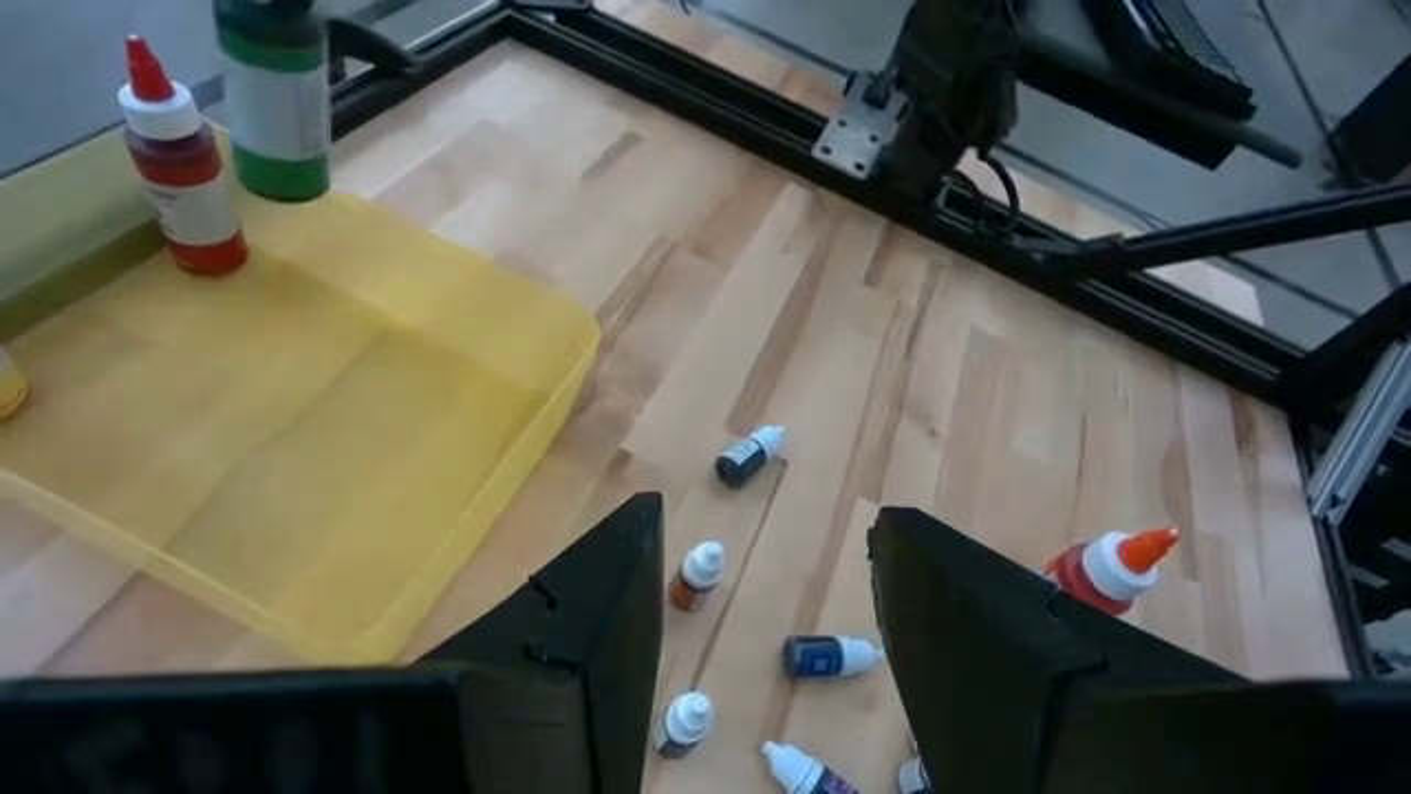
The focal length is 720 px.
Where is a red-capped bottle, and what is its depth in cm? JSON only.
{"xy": [168, 135], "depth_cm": 32.0}
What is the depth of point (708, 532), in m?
0.369
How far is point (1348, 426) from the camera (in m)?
0.521
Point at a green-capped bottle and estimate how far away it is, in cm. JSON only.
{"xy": [272, 31], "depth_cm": 24.6}
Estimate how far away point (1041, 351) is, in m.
0.539
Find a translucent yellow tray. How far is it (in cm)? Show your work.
Position in the image: (287, 426)
Endpoints: (180, 587), (378, 210)
Span in pixels = √((378 - 180)² + (587 - 210)²) = 426 px
True span ≈ 19.2 cm
Distance from the camera = focal length · true span / span in pixels = 720 · 19.2 / 426 = 32.5 cm
